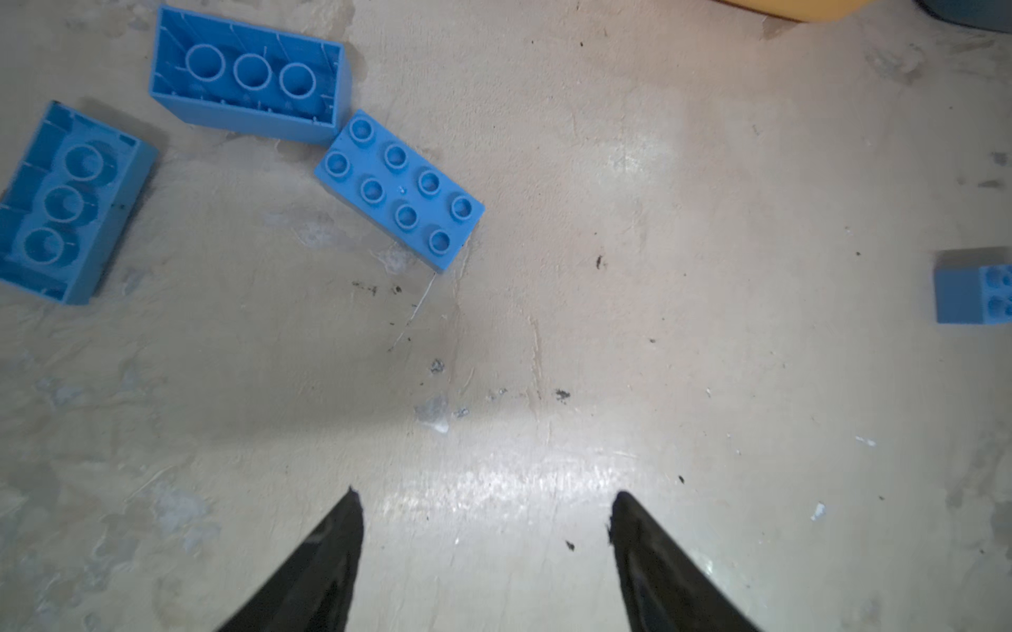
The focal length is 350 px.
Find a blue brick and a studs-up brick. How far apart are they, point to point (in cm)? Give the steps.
Blue brick: pixel (79, 178), depth ≈ 13.2 cm
Studs-up brick: pixel (370, 167), depth ≈ 14.4 cm
Difference across the image ≈ 10.5 cm
Depth difference = 14.4 - 13.2 = 1.2 cm
Total distance = √(difference across the image² + depth difference²) = √(10.5² + 1.2²) = 10.6 cm
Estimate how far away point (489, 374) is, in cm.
16.9
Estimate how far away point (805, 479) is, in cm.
20.0
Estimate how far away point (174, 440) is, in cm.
14.6
